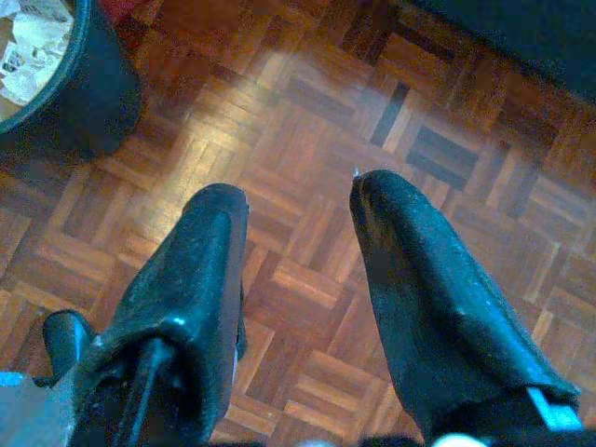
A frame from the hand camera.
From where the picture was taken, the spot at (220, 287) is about 61 mm away.
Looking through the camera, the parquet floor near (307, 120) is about 655 mm away.
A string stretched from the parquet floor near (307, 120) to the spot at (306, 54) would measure 116 mm.
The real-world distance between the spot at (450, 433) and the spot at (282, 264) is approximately 595 mm.
